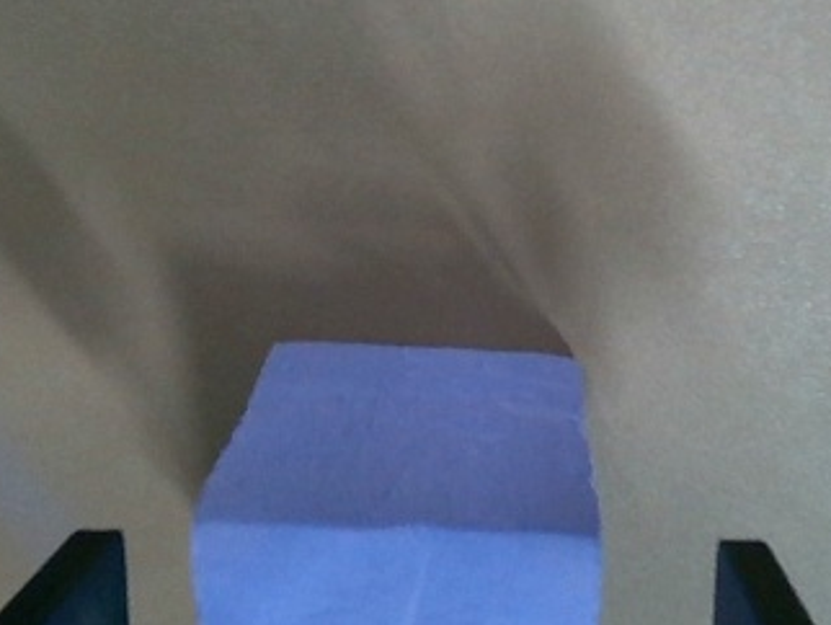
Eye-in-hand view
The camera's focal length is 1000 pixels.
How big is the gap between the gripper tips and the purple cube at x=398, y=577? 1.0 inches.
